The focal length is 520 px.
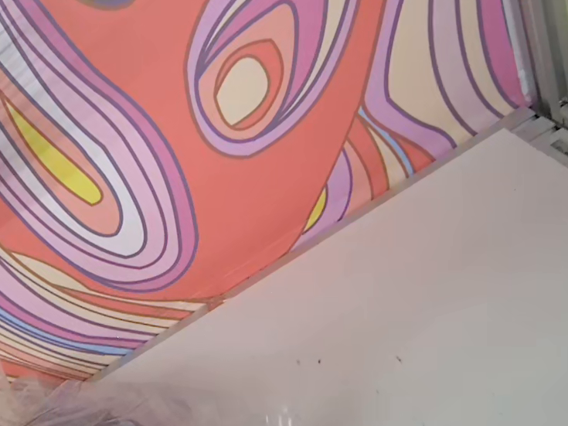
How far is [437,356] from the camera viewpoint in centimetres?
46.3

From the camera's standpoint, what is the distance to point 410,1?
577 mm

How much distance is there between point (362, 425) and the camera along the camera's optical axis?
444 millimetres

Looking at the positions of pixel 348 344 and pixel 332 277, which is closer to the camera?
pixel 348 344

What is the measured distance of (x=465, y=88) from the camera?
638 mm

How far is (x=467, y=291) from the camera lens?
49.8 cm

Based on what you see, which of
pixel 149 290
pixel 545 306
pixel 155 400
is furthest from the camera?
pixel 149 290

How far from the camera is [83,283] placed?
0.61m

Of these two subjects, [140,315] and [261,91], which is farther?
[140,315]

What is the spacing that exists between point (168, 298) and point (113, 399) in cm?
13.9

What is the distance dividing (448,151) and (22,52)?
479 millimetres

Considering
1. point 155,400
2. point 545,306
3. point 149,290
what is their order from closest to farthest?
point 545,306
point 155,400
point 149,290

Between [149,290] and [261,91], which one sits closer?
[261,91]

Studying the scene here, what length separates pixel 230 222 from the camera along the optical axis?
631mm

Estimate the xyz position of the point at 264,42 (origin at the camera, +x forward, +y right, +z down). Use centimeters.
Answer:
(55.2, -2.7, -15.4)

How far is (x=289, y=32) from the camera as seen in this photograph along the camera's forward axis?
55.6 cm

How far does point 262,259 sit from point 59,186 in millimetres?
262

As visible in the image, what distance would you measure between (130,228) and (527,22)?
44.6cm

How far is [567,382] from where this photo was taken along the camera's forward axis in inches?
16.04

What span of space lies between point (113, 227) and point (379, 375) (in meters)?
0.33

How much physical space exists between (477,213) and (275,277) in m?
0.21

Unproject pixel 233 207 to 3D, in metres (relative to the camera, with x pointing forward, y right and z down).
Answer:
(0.622, -0.065, -0.004)

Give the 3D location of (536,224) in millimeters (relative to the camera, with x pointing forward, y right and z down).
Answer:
(518, 211, 15)
